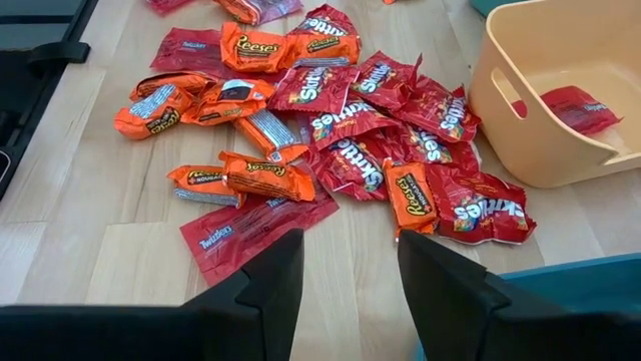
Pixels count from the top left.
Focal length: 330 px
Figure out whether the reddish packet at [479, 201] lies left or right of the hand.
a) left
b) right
b
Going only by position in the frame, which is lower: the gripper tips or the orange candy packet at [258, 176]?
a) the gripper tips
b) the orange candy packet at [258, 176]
a
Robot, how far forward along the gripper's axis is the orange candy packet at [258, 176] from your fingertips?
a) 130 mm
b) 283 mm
a
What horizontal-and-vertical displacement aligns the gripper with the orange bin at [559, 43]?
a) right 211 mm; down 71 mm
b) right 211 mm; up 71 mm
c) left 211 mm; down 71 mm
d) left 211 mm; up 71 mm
b
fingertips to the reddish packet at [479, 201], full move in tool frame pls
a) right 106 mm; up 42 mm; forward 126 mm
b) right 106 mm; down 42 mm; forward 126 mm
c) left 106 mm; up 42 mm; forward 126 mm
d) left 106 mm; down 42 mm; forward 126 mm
b
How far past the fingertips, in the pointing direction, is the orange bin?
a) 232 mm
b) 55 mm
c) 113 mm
a
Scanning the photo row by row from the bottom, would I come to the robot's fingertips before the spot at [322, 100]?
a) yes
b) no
a
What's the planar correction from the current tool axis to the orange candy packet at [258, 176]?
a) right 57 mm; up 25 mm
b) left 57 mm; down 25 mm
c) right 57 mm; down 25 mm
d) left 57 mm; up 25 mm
b
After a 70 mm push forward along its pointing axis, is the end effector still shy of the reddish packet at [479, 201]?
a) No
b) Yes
b
